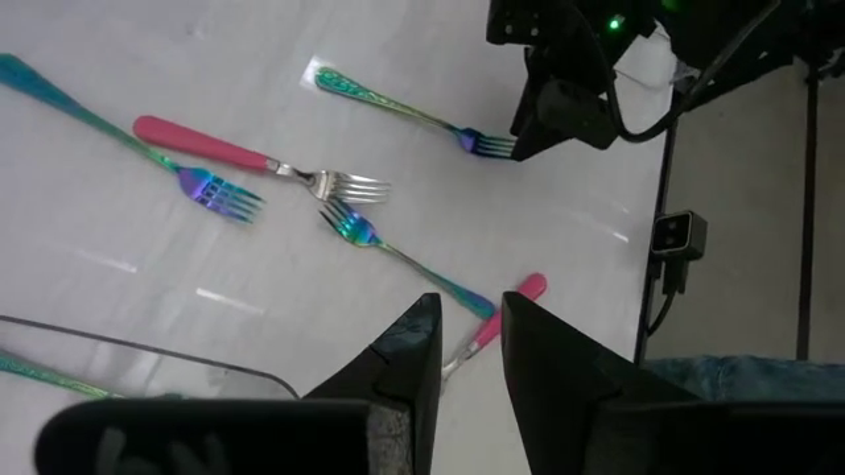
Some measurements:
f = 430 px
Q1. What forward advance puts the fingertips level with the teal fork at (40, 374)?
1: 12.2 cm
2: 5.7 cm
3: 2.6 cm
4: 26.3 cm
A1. 1: 12.2 cm

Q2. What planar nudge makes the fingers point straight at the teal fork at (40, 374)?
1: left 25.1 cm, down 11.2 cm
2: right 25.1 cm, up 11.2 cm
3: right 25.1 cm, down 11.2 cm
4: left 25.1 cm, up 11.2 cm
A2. 1: left 25.1 cm, down 11.2 cm

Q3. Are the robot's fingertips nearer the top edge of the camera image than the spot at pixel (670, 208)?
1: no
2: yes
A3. 1: no

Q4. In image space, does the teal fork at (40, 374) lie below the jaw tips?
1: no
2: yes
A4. 2: yes

